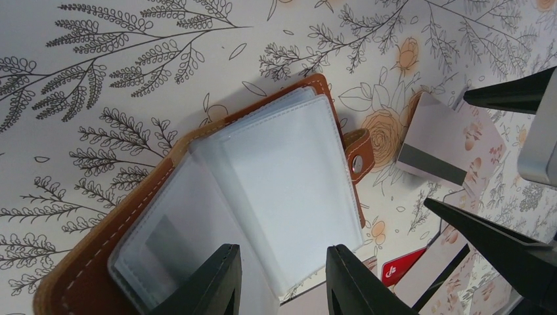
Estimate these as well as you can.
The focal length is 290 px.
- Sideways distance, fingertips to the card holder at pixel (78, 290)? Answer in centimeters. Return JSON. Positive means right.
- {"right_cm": -4.7}
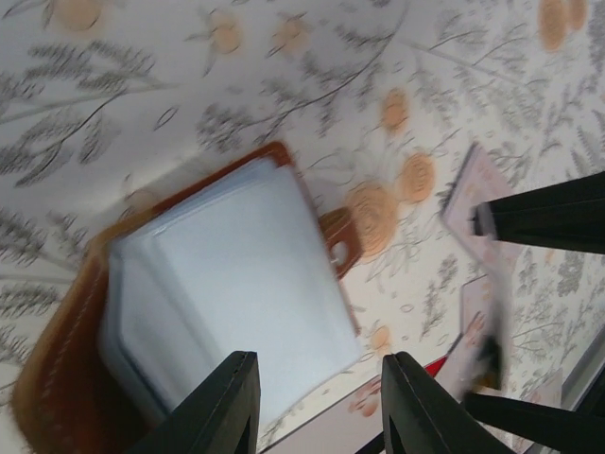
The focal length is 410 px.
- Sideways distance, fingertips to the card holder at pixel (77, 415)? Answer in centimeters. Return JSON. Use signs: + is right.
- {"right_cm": -7.9}
